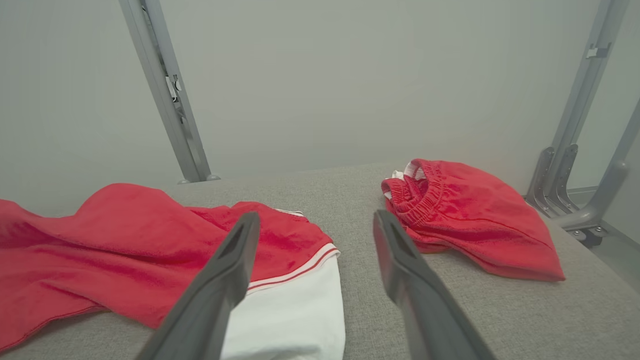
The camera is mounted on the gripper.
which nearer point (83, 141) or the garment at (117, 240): garment at (117, 240)
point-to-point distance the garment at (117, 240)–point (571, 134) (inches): 41
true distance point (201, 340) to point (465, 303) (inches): 9
